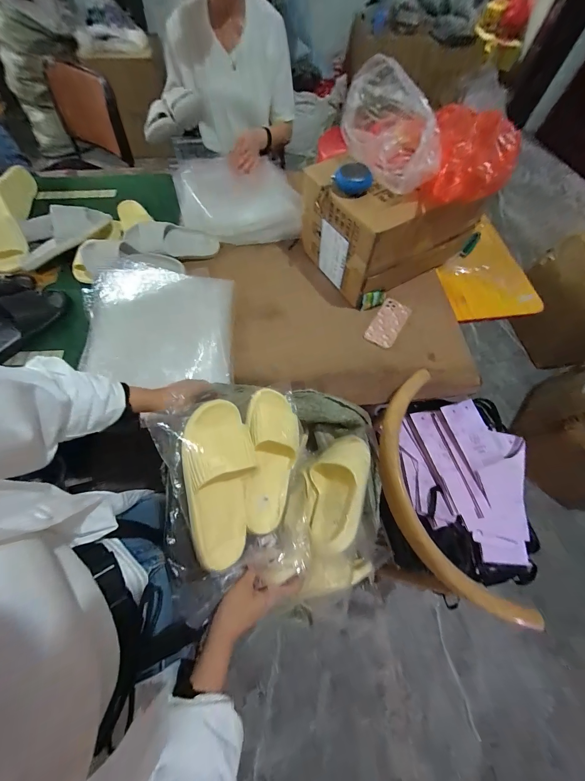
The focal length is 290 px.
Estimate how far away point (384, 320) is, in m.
0.80
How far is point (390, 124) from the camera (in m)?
0.54
